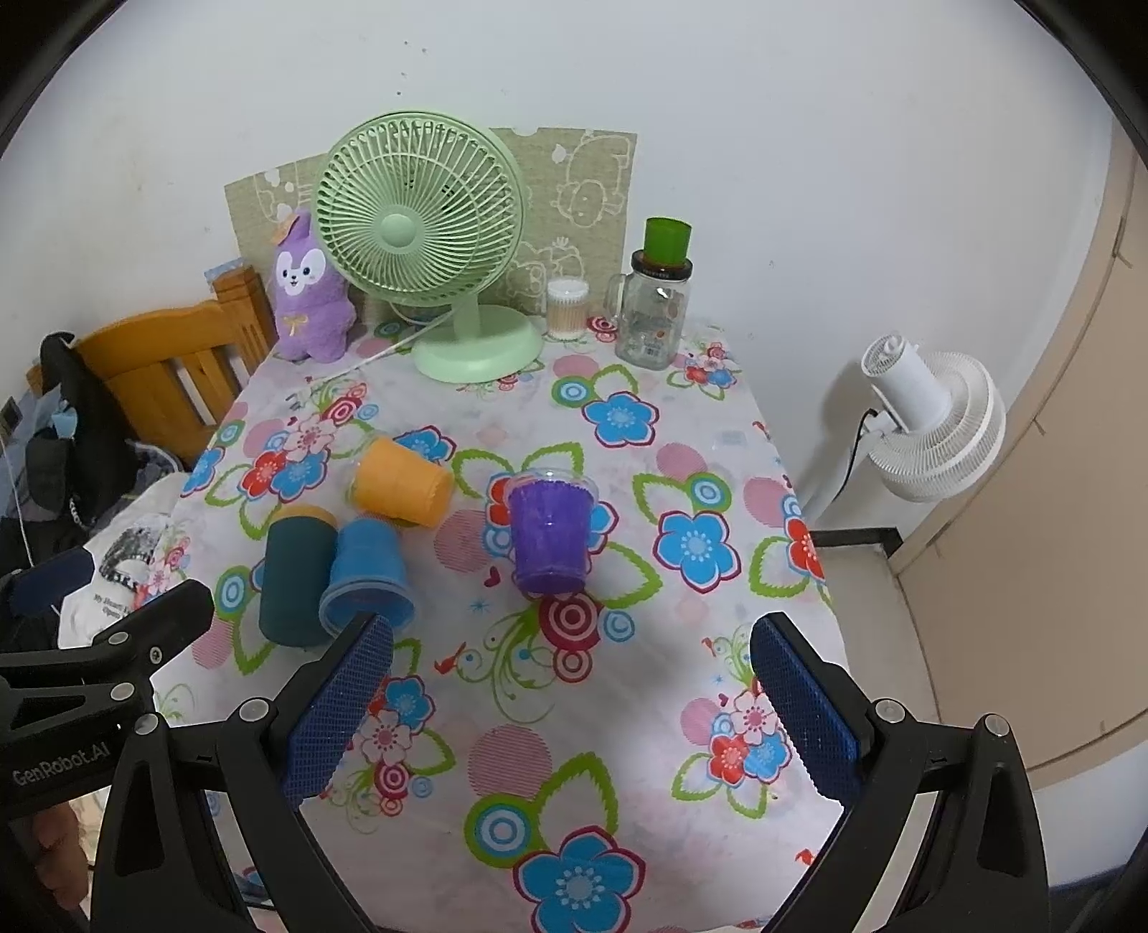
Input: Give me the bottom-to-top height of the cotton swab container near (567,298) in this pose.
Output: 0.074 m
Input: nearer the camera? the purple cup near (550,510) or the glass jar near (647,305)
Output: the purple cup
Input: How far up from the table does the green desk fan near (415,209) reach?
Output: 0.306 m
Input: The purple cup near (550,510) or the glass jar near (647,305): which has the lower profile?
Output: the purple cup
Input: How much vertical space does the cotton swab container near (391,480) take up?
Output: 0.066 m
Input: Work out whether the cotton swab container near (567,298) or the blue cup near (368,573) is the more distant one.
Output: the cotton swab container
